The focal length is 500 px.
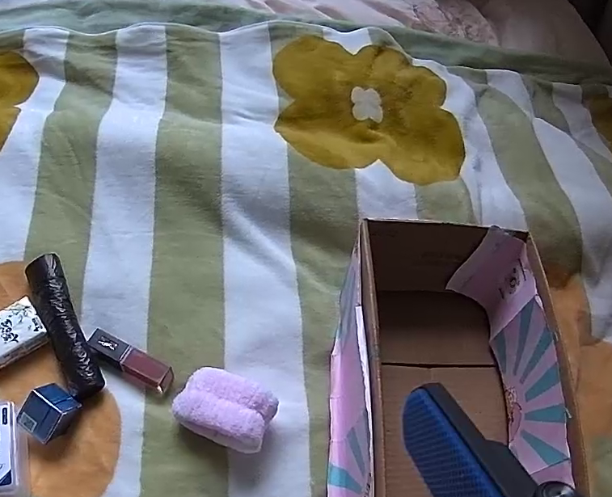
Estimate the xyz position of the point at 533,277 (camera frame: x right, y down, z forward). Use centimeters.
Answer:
(21.4, 2.6, 42.7)

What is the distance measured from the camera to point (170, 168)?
51.4 centimetres

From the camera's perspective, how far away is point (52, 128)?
0.520m

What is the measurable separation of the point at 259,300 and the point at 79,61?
43.2cm

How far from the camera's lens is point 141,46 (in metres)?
0.628

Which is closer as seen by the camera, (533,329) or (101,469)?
(101,469)

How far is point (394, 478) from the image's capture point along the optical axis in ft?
1.276

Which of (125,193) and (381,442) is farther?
(125,193)

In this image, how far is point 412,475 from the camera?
1.284 ft

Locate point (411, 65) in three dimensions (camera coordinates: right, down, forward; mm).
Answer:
(161, -259, 671)

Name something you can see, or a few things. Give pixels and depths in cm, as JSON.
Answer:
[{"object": "folded pink cloth", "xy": [225, 406], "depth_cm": 37.2}, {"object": "open cardboard box", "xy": [361, 422], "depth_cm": 34.3}]

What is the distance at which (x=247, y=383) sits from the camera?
388mm

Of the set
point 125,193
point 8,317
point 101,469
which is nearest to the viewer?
point 101,469

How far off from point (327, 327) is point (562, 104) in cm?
58.3

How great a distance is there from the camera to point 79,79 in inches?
23.61

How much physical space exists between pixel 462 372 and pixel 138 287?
33.0cm

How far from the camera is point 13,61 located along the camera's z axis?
59.5 centimetres

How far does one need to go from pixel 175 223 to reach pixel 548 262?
42.0 centimetres
